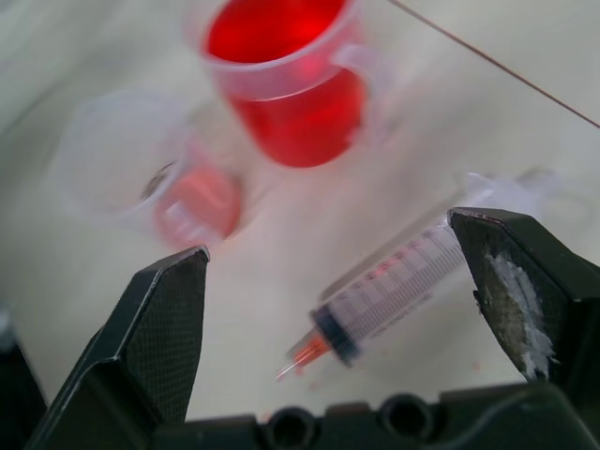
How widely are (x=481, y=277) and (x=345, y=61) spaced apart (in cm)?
13.0

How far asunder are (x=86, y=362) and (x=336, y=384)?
166 mm

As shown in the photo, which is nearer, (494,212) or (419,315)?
(494,212)

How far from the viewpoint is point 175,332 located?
0.249ft

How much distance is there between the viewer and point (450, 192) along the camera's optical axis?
221 millimetres

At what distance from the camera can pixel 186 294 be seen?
8.5 centimetres

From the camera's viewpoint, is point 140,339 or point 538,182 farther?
point 538,182

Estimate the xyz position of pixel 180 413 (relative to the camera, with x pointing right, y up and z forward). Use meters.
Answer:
(-0.022, -0.037, 0.072)

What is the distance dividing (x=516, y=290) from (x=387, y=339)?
142 mm

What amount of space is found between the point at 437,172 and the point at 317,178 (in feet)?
0.247

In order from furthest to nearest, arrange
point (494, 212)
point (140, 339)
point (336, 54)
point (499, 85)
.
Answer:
point (499, 85) > point (336, 54) > point (494, 212) > point (140, 339)

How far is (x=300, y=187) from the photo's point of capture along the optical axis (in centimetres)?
24.6

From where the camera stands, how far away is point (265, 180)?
25.1 centimetres

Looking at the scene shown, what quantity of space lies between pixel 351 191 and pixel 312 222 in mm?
32

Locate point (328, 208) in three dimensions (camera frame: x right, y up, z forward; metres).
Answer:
(0.021, 0.010, 0.237)

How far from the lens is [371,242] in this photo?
226 mm

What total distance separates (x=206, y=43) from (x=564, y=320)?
0.639 ft

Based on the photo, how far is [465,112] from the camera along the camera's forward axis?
23.7 centimetres

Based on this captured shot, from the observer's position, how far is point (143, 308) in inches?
2.63

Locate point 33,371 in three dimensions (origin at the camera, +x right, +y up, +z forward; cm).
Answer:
(-16.8, -9.4, 23.5)

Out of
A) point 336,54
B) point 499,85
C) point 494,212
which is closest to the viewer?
point 494,212

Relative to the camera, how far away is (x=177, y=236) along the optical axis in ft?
0.708

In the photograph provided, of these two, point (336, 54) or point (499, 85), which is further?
point (499, 85)
